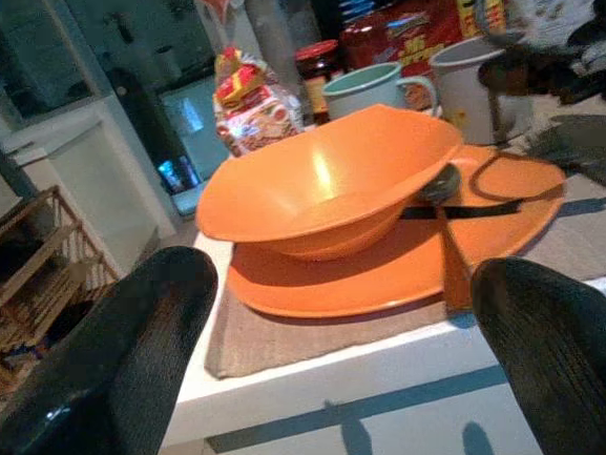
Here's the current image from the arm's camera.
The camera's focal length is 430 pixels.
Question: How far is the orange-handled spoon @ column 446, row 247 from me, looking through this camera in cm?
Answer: 25 cm

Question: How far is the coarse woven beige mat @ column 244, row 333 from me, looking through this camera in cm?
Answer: 26 cm

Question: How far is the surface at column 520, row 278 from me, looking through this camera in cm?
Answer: 8 cm

